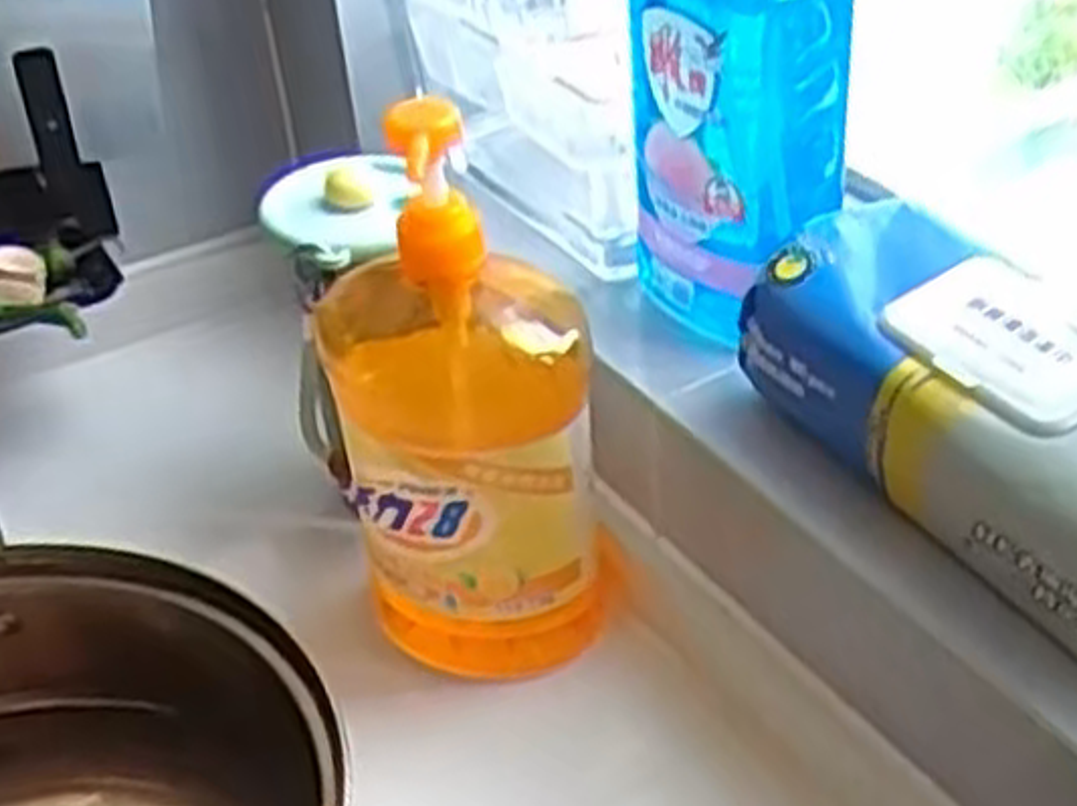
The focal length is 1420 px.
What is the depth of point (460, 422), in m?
0.592
